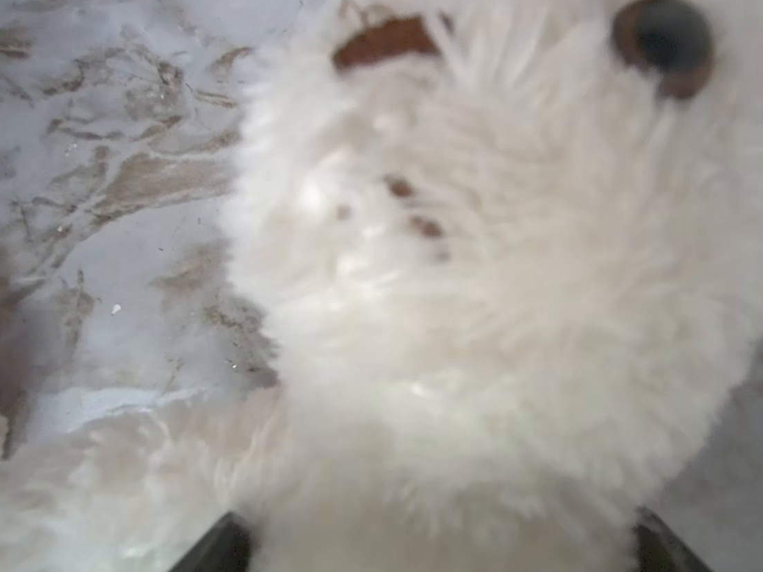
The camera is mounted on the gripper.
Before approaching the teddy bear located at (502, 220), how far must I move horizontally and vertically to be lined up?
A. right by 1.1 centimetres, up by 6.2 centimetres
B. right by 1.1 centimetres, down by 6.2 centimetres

A

